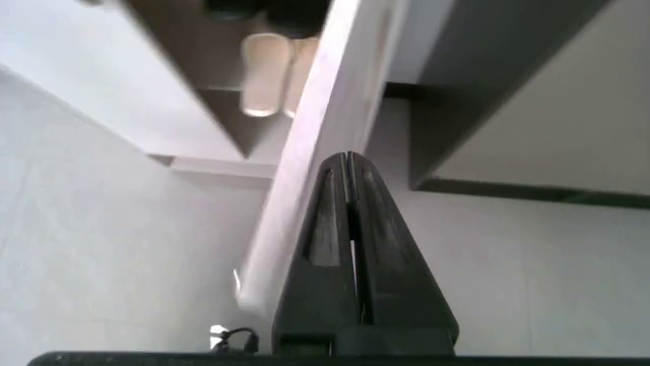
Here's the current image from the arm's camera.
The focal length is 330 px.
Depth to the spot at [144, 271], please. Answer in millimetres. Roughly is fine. 999mm
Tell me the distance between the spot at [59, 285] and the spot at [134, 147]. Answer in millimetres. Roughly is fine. 474mm
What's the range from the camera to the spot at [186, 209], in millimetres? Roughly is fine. 1002mm
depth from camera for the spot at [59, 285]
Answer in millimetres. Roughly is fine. 1008mm
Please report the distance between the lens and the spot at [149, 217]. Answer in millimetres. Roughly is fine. 1007mm
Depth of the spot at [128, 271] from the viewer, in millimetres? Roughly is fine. 1003mm
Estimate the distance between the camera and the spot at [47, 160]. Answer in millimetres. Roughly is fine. 1065mm
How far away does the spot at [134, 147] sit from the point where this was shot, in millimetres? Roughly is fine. 1047mm
